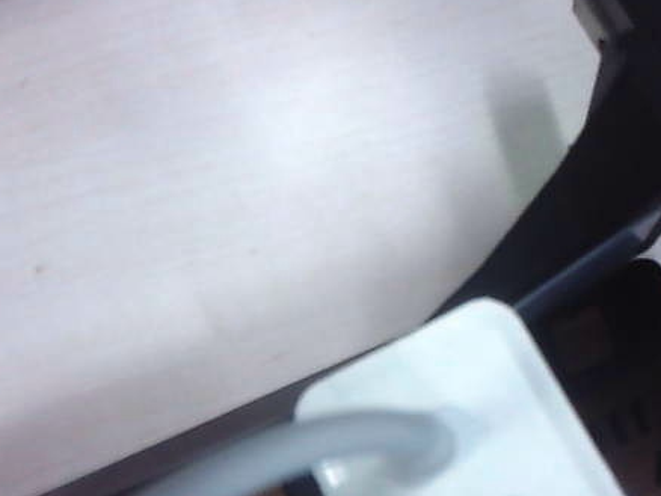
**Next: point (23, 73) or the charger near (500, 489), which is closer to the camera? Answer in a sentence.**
The nearer one is the charger near (500, 489).

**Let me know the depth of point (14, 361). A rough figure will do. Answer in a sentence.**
I'd estimate 17 cm.

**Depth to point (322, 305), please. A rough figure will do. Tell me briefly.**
Somewhere near 18 cm.

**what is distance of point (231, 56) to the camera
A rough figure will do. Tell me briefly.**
Roughly 18 cm.

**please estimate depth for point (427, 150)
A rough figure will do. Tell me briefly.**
18 cm, roughly.

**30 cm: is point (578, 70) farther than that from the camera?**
no

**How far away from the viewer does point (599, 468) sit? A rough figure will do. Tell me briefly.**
Around 8 cm.

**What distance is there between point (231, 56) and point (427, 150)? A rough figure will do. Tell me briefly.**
roughly 6 cm

